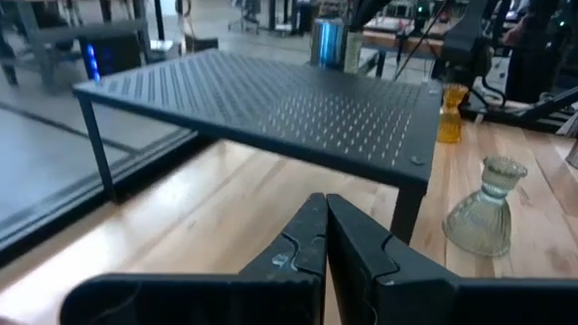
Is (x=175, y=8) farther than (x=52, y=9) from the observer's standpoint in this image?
Yes

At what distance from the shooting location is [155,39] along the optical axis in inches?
151.14

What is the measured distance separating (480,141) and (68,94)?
317.3 cm

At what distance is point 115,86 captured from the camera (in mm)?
301

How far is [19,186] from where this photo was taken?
164.6cm

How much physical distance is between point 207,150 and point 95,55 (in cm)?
288.8

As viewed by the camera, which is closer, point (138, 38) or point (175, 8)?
point (138, 38)

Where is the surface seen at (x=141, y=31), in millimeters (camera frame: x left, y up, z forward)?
(1417, 1262, 3091)

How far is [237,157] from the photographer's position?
0.47m

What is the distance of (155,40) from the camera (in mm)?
3796

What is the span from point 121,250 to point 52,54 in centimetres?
327.8

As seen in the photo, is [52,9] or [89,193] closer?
[89,193]

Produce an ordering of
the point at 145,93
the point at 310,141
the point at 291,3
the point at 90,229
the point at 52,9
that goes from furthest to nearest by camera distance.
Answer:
1. the point at 291,3
2. the point at 52,9
3. the point at 90,229
4. the point at 145,93
5. the point at 310,141

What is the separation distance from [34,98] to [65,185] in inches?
58.97

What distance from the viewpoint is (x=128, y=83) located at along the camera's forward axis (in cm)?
31.1

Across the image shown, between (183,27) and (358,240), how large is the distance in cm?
442.0

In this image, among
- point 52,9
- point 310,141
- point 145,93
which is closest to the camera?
point 310,141

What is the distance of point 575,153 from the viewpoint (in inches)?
19.52

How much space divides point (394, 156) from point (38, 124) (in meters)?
2.74

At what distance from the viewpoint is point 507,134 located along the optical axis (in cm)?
58.9

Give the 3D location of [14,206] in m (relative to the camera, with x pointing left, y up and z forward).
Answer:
(1.281, -0.204, 1.519)

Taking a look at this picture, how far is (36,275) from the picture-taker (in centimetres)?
28.1

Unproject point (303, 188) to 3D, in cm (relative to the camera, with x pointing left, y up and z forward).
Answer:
(-1.9, -3.3, 41.3)
